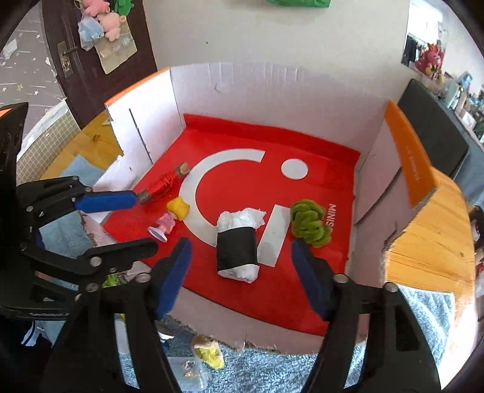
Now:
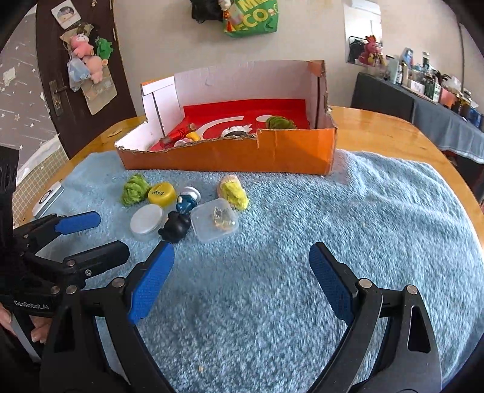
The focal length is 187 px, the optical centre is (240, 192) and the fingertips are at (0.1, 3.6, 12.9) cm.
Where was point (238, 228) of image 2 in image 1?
[207, 381]
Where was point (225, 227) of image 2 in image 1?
[193, 378]
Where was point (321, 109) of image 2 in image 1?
[379, 218]
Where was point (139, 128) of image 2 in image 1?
[112, 167]
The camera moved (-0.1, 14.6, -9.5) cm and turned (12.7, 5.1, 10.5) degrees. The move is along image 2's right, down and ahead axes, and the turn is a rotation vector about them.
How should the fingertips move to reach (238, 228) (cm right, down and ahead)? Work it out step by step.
Match in image 1: (207, 381)
Lens distortion: too large to triangulate
Depth by eye: about 14.9 cm
Right of the camera = (x - centre x) * depth / focal length = (238 - 240) * 14.9 / 187 = -0.2 cm
Down from the camera = (y - centre y) * depth / focal length = (228 - 192) * 14.9 / 187 = 2.9 cm
From the fingertips = (right, down, depth) - fingertips = (-0.2, 2.9, 14.9) - (0.1, 3.6, 12.9) = (-0.3, -0.7, 2.0) cm
If I closed now, would that point be between the fingertips? no
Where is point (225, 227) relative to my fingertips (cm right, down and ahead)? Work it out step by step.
Match in image 1: (193, 378)
Lens distortion: too large to triangulate
Depth by eye: about 13.6 cm
Right of the camera = (x - centre x) * depth / focal length = (225 - 240) * 13.6 / 187 = -1.1 cm
Down from the camera = (y - centre y) * depth / focal length = (227 - 192) * 13.6 / 187 = 2.5 cm
From the fingertips = (right, down, depth) - fingertips = (-1.1, 2.5, 13.6) - (0.1, 3.6, 12.9) = (-1.2, -1.1, 0.7) cm
If I closed now, would that point be between the fingertips? maybe
